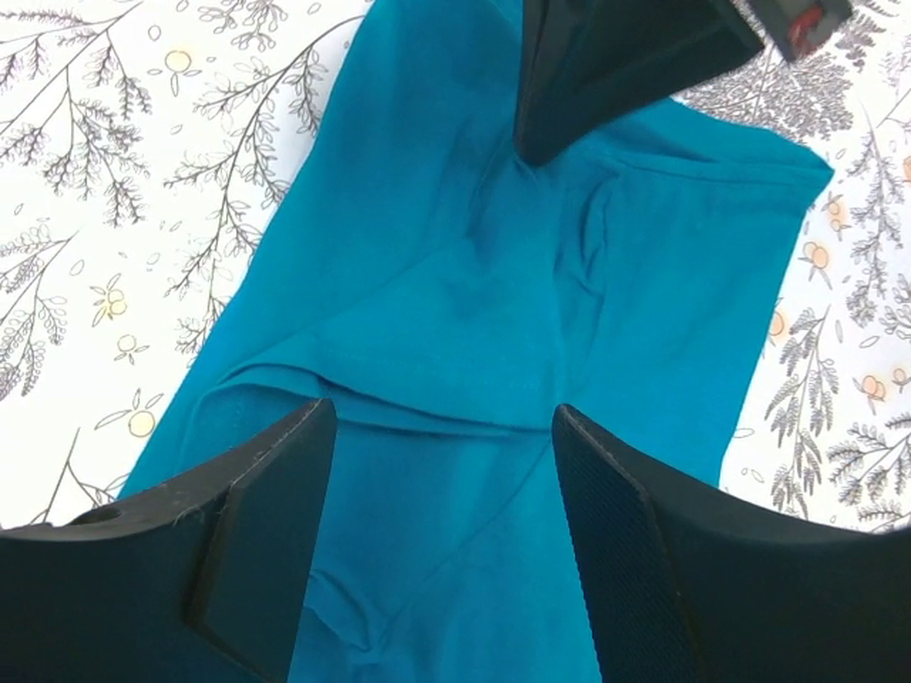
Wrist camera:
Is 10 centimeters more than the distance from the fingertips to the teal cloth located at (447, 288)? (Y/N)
Y.

